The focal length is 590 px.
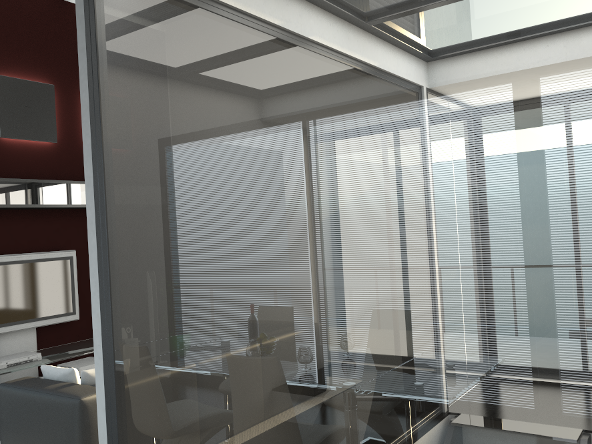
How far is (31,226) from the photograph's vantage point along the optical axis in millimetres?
6571

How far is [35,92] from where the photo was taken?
6642 mm

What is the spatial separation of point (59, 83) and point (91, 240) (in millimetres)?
5448

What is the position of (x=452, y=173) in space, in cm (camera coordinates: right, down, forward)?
(38, -12, 142)

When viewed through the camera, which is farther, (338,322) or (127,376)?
(127,376)

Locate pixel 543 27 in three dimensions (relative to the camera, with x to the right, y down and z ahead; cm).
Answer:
(54, -43, 130)

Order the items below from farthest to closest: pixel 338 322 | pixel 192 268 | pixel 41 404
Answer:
1. pixel 41 404
2. pixel 192 268
3. pixel 338 322

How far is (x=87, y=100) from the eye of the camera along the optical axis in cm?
220

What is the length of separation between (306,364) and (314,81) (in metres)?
0.79

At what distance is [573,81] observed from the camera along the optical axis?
1268 mm

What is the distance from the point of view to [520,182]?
52.6 inches

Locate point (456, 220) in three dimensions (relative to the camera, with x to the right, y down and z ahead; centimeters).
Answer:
(38, 0, 142)

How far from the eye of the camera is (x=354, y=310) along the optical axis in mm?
1585

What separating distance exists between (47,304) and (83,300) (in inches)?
24.5

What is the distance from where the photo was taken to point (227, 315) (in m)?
1.84

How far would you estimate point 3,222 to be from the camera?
20.7ft

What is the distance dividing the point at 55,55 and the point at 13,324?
10.3ft

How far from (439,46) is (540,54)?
0.24 metres

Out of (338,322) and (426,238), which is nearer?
(426,238)

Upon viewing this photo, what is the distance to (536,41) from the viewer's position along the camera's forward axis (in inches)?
51.5

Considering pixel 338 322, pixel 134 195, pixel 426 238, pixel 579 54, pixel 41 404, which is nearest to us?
pixel 579 54

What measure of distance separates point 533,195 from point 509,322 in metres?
0.29

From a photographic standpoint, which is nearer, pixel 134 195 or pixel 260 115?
pixel 260 115
